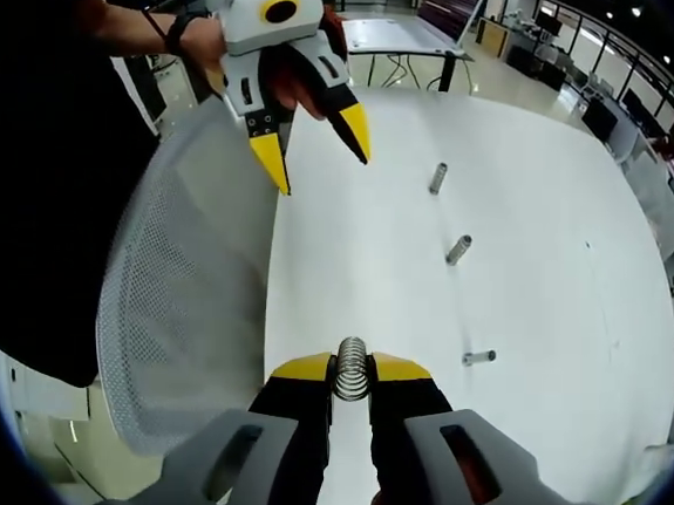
Operator: Point (399, 145) or point (420, 319): which one is farther away from the camera?
Robot: Point (399, 145).
Operator: Can you tell me whether point (342, 237) or point (342, 449) is closer to the camera?
Robot: Point (342, 449).
Operator: Length of the straight line joining point (434, 70) and point (342, 237)?
Robot: Around 299.6 centimeters.
Operator: Say how far point (420, 319) is from point (283, 282).
Robot: Around 17.3 centimeters.
Operator: Need depth of point (283, 282) from the camera.
Robot: Around 30.4 centimeters.
Operator: How far is point (469, 316) to point (342, 449)?
Robot: Around 21.8 centimeters.
